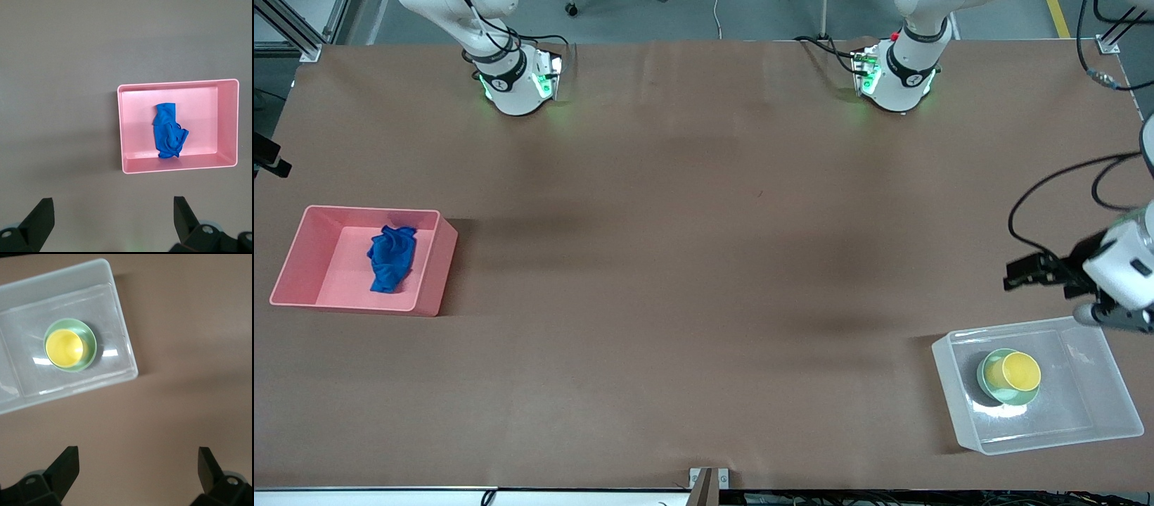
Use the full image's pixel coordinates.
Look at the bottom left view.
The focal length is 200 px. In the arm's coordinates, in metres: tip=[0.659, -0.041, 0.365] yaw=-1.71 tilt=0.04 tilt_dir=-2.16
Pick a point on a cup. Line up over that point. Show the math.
Cup: pixel (64, 348)
Where the gripper would land: (142, 391)
Error right in the picture ≈ -0.166 m
Error up in the picture ≈ 0.111 m
Picture right, in the arm's axes = (cos(yaw), sin(yaw)) = (cos(-1.71), sin(-1.71)) = (-0.139, -0.990)
Picture up, in the arm's axes = (-sin(yaw), cos(yaw)) = (0.990, -0.139)
Move = error right × picture right + error up × picture up = -0.166 × (-0.139, -0.990) + 0.111 × (0.990, -0.139) = (0.133, 0.149) m
New position = tip + move = (0.659, -0.041) + (0.133, 0.149) = (0.792, 0.108) m
Distance to move = √(0.133² + 0.149²) = 0.200 m
Lined up already (within 0.02 m)? 0.200 ≥ 0.02, so no
